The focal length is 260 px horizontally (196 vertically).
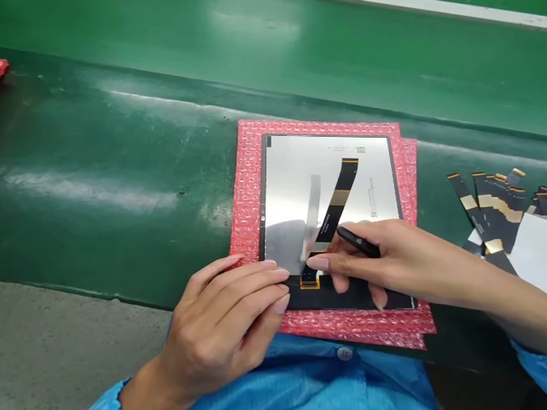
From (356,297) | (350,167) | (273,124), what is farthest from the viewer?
(273,124)

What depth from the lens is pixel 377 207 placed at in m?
0.282

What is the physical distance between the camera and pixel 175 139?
0.300m

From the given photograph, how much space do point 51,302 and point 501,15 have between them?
156.5 cm

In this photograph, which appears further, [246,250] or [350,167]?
[246,250]

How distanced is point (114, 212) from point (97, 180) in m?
0.054

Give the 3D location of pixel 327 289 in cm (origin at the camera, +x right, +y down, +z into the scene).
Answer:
(5.2, 10.6, 26.6)

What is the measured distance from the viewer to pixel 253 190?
0.281 m

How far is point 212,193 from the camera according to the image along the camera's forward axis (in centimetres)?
28.9

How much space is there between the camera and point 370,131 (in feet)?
0.986

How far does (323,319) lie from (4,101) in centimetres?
49.4

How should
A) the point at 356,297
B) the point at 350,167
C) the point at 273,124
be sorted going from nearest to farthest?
the point at 350,167, the point at 356,297, the point at 273,124

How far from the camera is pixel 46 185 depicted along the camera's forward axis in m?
0.285

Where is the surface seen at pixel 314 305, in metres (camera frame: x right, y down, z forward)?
(0.038, 0.124, 0.267)

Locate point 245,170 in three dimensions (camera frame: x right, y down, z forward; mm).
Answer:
(-30, -51, 284)

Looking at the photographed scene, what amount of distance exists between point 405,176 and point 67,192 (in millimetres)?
379

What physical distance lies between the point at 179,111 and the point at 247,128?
0.095m

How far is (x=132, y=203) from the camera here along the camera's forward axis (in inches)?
11.20

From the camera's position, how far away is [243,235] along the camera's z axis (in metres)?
0.274

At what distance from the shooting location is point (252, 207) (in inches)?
10.89

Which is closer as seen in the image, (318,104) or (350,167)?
(350,167)

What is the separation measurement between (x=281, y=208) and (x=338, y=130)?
0.141 m

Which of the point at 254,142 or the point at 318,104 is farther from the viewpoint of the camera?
the point at 318,104
